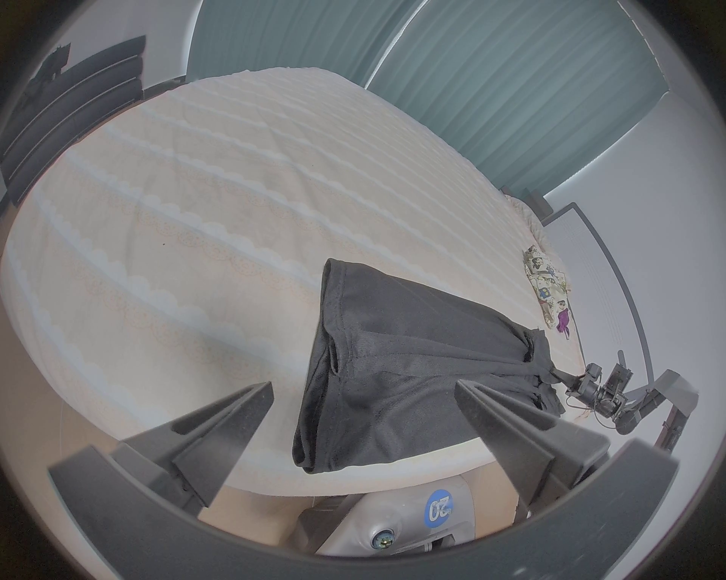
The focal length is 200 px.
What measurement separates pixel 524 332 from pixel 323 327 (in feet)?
1.403

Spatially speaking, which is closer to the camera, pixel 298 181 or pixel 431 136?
pixel 298 181

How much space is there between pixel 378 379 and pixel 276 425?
0.089m

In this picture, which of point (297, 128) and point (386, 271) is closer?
point (386, 271)

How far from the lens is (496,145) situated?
3.779 ft

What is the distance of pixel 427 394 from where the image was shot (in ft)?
0.571

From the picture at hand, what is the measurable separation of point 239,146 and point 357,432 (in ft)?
1.190

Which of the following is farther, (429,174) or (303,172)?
(429,174)

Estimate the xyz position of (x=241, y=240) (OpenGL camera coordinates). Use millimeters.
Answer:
(-112, 46, -162)

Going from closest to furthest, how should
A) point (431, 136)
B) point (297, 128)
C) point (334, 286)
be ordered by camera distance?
point (334, 286) < point (297, 128) < point (431, 136)

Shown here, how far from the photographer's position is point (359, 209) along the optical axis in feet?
0.861

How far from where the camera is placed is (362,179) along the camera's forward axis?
0.993 feet

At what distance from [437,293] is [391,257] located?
78 millimetres

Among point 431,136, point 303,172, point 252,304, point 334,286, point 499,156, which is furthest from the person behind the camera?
point 499,156

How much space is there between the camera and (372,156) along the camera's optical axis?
36.4 centimetres

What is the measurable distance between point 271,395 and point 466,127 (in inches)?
71.86

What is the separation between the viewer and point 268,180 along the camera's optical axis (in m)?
0.207

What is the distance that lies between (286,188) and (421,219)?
234 millimetres

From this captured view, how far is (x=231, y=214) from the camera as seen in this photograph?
0.166 metres

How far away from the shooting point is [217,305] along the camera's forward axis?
131 mm

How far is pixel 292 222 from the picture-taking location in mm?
199

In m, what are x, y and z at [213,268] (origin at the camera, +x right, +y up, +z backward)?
(-0.124, 0.018, -0.139)

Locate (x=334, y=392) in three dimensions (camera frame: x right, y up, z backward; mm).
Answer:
(-22, -78, -138)
